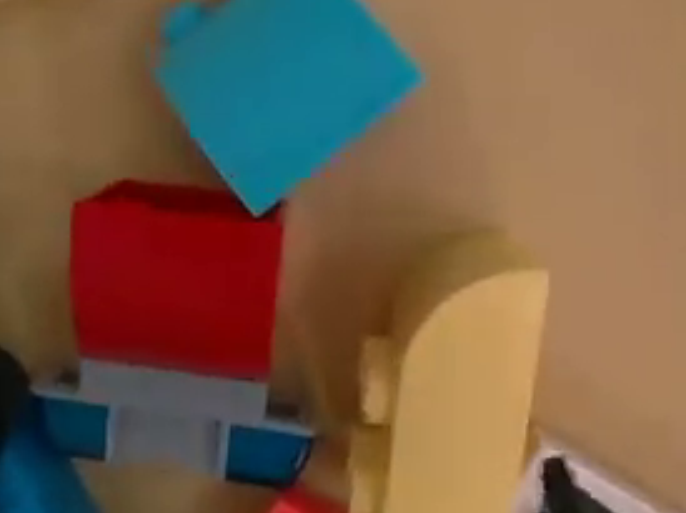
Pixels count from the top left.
I'd like to know which is nearer the camera: pixel (552, 389) or the curved yellow block seen at (466, 404). curved yellow block seen at (466, 404)
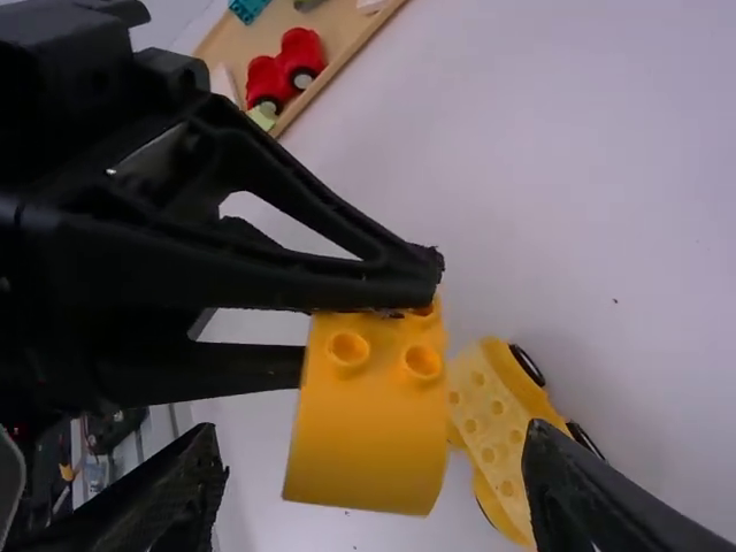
I'd like to know which is nearer the camera: pixel (365, 501) or pixel (570, 205). pixel (365, 501)
